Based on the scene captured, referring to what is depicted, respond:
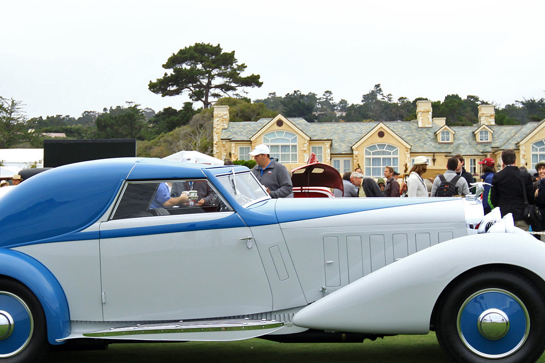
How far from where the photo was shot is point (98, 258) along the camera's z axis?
5374 millimetres

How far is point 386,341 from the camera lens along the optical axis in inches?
261

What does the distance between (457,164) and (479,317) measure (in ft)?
20.6

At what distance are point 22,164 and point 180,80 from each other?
35342 mm

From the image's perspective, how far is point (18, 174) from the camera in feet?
62.3

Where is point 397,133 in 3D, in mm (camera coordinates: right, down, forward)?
(10663, -4106, 60680)

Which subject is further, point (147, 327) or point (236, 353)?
point (236, 353)

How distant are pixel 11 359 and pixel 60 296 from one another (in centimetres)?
64

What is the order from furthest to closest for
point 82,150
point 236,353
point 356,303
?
point 82,150 > point 236,353 > point 356,303

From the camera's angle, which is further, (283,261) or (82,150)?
(82,150)

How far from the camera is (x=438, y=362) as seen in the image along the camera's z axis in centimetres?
571

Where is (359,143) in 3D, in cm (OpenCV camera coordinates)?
(738, -325, 5978)

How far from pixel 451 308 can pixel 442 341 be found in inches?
10.4

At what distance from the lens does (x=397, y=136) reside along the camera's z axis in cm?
5967

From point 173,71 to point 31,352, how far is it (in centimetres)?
7558

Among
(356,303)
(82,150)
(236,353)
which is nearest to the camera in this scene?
(356,303)

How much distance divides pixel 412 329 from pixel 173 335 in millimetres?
1786

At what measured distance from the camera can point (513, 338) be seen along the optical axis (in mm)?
5249

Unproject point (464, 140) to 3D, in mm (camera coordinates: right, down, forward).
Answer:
(16682, -3572, 62190)

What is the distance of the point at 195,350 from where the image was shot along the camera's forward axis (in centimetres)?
643

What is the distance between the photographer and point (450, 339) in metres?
5.24

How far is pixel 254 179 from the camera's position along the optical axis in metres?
6.35

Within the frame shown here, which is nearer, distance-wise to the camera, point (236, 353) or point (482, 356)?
point (482, 356)
